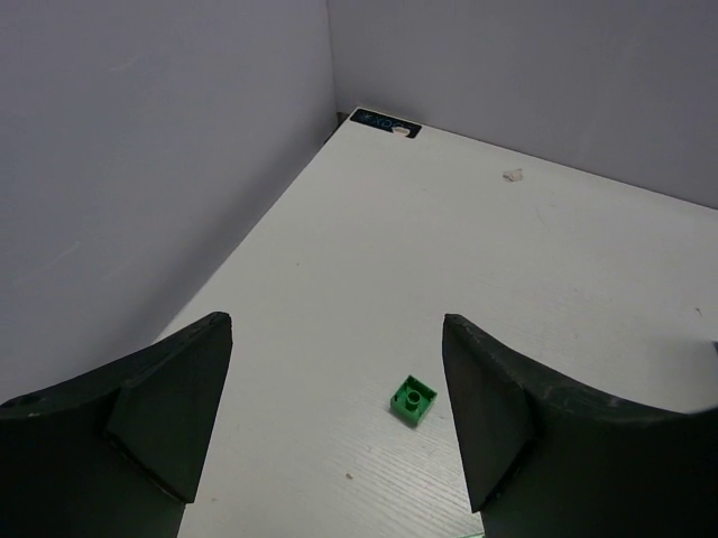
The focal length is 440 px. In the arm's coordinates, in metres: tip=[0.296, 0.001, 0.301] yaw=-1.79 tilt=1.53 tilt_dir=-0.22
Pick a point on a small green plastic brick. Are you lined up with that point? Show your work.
Small green plastic brick: at (412, 400)
Spot straight below the gripper: (345, 494)
Offset right in the image ≈ 0.063 m
Offset up in the image ≈ 0.081 m
Image right, in the arm's axes = (cos(yaw), sin(yaw)) = (cos(-1.79), sin(-1.79)) = (-0.217, -0.976)
Image up, in the arm's axes = (-sin(yaw), cos(yaw)) = (0.976, -0.217)
Move = offset right × image right + offset up × image up = 0.063 × (-0.217, -0.976) + 0.081 × (0.976, -0.217) = (0.065, -0.079) m
New position = tip + move = (0.296, 0.001) + (0.065, -0.079) = (0.361, -0.078) m
Length of the move = √(0.065² + (-0.079)²) = 0.102 m
Lined up (within 0.02 m)? 0.102 ≥ 0.02, so no
